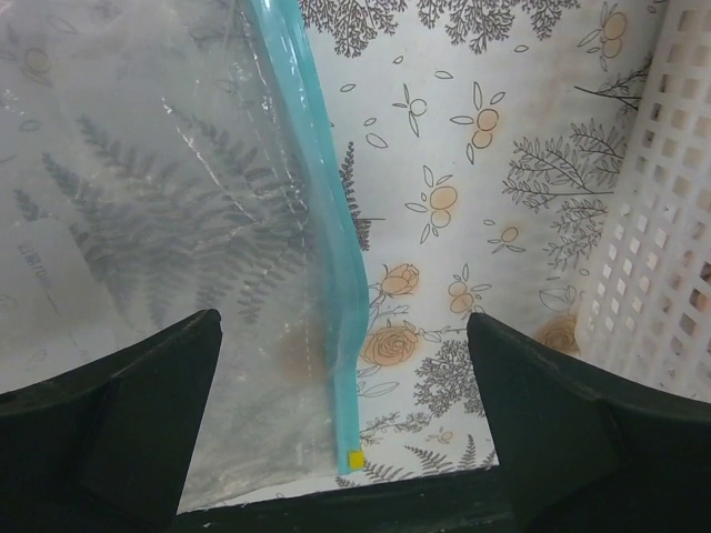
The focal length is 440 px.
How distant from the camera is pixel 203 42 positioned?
14.5cm

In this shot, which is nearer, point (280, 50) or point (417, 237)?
point (280, 50)

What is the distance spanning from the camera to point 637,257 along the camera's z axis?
0.182 meters

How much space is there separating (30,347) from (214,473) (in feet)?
0.394

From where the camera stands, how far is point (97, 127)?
0.150m

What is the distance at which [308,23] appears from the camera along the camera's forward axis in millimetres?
149

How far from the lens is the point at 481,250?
0.212 meters

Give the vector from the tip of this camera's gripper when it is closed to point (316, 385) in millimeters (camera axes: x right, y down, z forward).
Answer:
(-15, 43, 81)

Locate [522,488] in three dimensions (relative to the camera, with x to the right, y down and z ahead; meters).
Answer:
(0.042, 0.052, 0.102)

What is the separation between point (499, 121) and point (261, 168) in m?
0.100

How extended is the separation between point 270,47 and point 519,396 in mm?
135

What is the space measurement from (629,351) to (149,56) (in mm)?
219

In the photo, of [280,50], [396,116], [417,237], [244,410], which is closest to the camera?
[280,50]

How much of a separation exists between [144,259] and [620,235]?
0.683 feet

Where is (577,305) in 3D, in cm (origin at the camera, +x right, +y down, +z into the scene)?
(13.0, 2.0, 24.4)

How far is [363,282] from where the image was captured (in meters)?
0.205

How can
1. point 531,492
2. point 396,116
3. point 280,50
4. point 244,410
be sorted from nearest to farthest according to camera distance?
1. point 531,492
2. point 280,50
3. point 396,116
4. point 244,410

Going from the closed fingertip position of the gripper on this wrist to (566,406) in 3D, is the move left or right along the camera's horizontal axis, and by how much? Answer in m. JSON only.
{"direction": "right", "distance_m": 0.043}

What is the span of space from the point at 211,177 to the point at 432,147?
0.295ft

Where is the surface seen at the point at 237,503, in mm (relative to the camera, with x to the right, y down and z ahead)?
(-67, 142, 263)

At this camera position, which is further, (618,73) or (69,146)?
(618,73)

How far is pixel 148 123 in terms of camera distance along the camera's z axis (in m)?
0.153

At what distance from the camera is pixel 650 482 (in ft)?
0.201

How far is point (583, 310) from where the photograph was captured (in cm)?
23.3

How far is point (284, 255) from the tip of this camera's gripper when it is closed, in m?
0.054

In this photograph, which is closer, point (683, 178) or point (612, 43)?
point (683, 178)

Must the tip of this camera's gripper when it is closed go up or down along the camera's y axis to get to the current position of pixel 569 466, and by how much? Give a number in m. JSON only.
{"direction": "down", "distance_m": 0.019}
